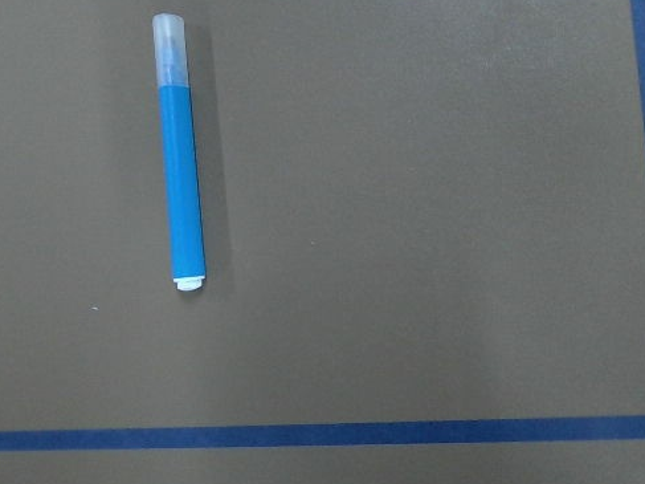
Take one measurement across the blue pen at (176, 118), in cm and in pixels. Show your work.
Actual size ≈ 13.4 cm
Edge pixels: (168, 14), (190, 289)
Size in the image = √((190 − 168)² + (289 − 14)²) = 276 px
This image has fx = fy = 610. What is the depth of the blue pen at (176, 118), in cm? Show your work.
Depth = focal length × actual size / size in the image = 610 × 13.4 / 276 = 29.6 cm
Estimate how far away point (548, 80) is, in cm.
27.5
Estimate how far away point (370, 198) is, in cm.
28.7
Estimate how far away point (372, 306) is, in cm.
28.4
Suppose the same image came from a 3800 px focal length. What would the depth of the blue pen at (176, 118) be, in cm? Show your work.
Depth = focal length × actual size / size in the image = 3800 × 13.4 / 276 = 184.5 cm
